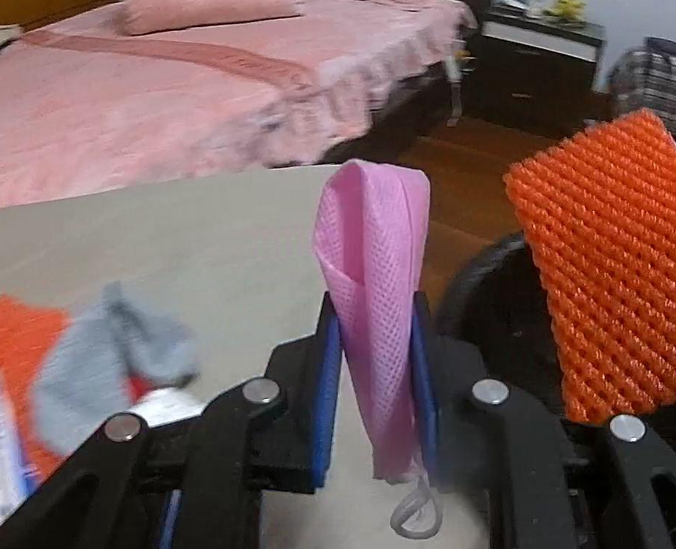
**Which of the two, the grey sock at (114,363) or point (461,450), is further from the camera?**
The grey sock at (114,363) is deeper.

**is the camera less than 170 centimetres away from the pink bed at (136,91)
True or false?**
true

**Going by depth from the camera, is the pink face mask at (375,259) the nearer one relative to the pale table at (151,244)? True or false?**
true

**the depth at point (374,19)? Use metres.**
About 1.322 metres from the camera.

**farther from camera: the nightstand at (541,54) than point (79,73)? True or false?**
true

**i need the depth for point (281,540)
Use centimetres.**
21.5 centimetres.

